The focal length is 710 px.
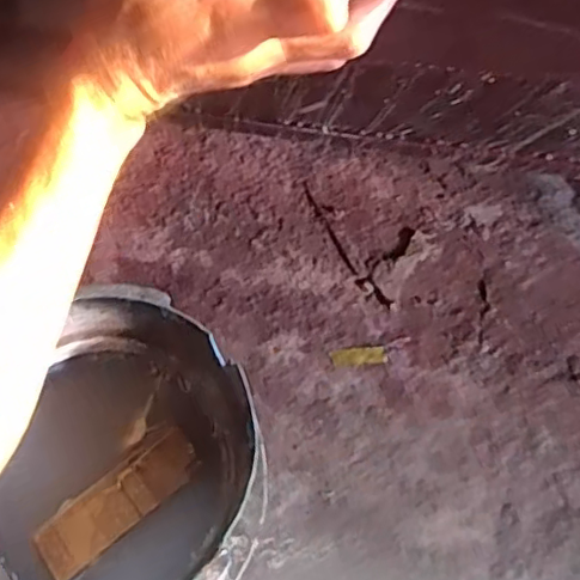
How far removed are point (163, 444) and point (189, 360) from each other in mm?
78

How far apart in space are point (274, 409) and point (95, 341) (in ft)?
0.796

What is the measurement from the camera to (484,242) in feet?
3.036

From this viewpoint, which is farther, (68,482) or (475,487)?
(475,487)

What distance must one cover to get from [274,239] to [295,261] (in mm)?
38

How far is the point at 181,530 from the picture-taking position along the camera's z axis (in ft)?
2.038

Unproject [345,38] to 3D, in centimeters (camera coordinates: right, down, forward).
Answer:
(2.6, -12.0, 33.7)

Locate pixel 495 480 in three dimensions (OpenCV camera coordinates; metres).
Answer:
(0.208, 0.195, 0.815)

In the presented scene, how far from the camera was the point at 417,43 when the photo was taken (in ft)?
1.393

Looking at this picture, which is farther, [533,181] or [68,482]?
[533,181]

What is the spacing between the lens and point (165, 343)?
2.189 feet

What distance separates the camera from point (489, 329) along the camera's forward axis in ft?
2.909

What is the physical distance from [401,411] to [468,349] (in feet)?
0.370

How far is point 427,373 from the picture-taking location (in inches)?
33.57

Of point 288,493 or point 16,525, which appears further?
point 288,493

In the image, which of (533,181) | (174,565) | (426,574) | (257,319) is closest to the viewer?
(174,565)

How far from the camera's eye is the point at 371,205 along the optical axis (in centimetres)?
92.6

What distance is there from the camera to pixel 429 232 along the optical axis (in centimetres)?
92.0

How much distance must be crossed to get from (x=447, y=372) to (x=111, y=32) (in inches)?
24.74

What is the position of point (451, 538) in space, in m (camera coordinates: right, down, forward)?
(0.156, 0.246, 0.783)

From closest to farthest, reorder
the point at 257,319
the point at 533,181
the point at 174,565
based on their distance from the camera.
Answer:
the point at 174,565
the point at 257,319
the point at 533,181

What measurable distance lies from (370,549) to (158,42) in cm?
58.9

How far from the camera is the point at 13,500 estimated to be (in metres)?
0.617
